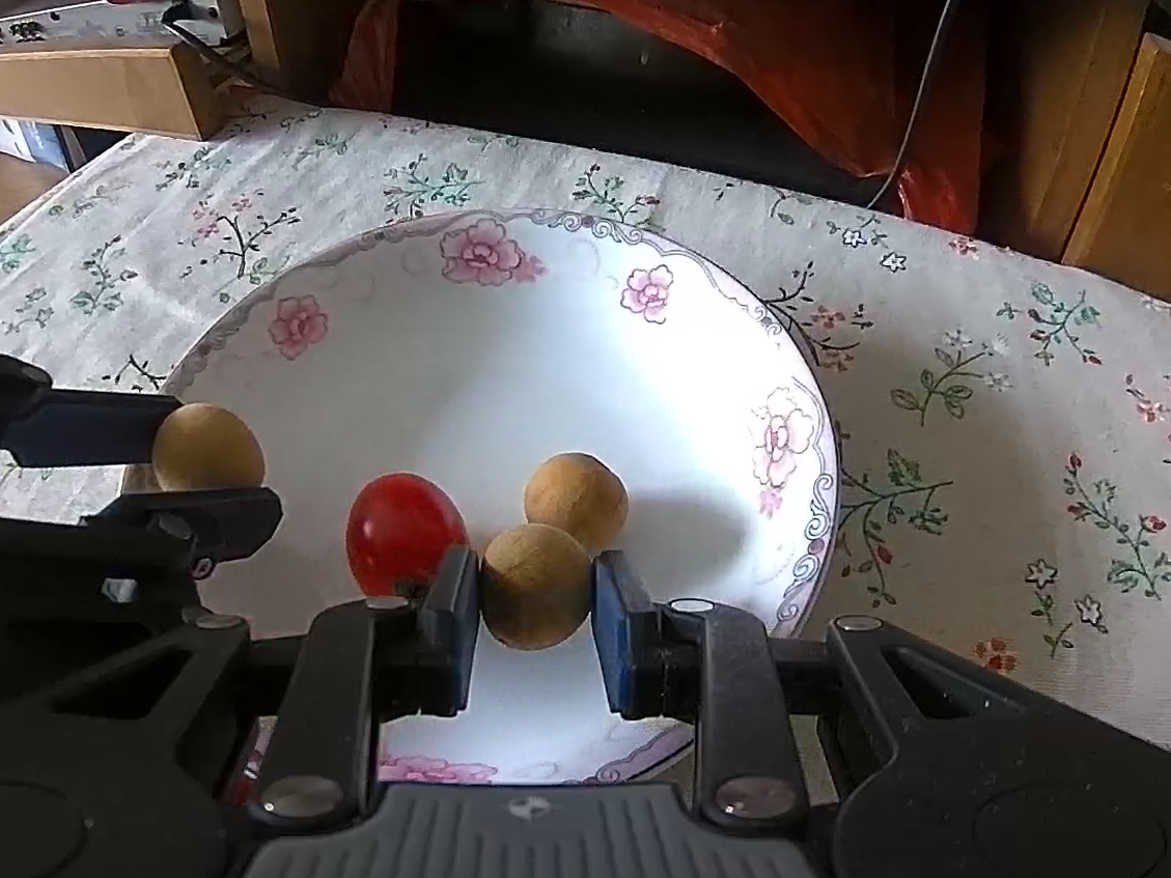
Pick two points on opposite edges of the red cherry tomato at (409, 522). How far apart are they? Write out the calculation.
Real span ~ 3.0 cm
Opposite edges: (354, 578), (442, 490)
Span in the image = sqrt((442 - 354)**2 + (578 - 490)**2) = 124 px
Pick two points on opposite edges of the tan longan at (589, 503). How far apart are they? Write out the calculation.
Real span ~ 2.5 cm
Opposite edges: (532, 475), (625, 521)
Span in the image = sqrt((625 - 532)**2 + (521 - 475)**2) = 104 px
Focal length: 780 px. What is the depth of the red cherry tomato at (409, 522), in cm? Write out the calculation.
Depth = focal length * real span / span in the image = 780 * 3.0 / 124 = 18.9 cm
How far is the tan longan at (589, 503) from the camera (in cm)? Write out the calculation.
Depth = focal length * real span / span in the image = 780 * 2.5 / 104 = 18.8 cm
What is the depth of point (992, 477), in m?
0.195
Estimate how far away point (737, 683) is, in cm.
7.7
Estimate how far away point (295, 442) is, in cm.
22.0
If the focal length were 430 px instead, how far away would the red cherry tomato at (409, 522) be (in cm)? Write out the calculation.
Depth = focal length * real span / span in the image = 430 * 3.0 / 124 = 10.4 cm
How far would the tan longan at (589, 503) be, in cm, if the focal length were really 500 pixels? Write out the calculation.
Depth = focal length * real span / span in the image = 500 * 2.5 / 104 = 12.0 cm
